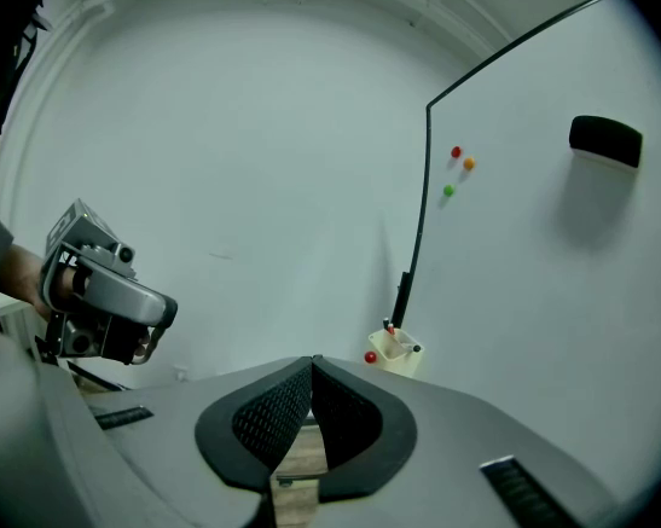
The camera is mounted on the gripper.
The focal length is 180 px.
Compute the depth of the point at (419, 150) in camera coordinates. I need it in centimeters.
98 centimeters.
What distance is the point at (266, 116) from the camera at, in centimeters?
72 centimeters.
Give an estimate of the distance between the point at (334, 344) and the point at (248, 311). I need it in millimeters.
483 millimeters.
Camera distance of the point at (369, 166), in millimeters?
897 millimeters.
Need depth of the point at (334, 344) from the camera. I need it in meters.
0.94 meters.
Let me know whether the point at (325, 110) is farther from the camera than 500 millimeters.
Yes.
